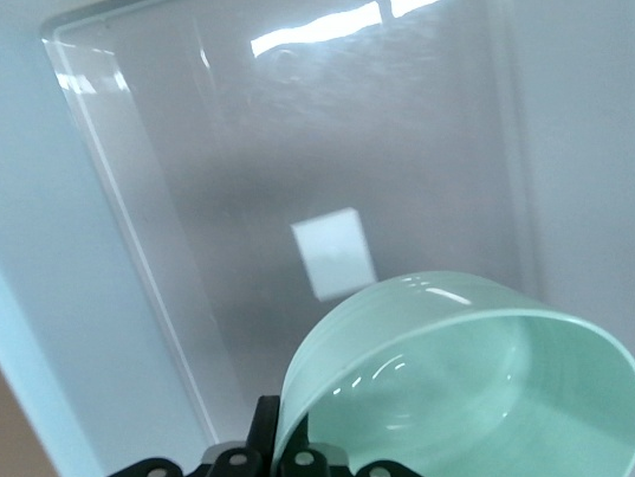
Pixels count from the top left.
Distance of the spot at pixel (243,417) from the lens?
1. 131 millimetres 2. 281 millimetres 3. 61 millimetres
2
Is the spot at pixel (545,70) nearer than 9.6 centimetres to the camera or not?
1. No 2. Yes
1
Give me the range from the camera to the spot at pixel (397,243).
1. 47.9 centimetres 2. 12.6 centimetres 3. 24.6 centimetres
3
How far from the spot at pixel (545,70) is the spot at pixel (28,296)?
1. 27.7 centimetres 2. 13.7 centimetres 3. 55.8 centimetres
1
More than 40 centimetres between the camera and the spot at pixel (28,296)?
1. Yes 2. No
2
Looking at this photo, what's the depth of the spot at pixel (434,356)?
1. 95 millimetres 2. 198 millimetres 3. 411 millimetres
2
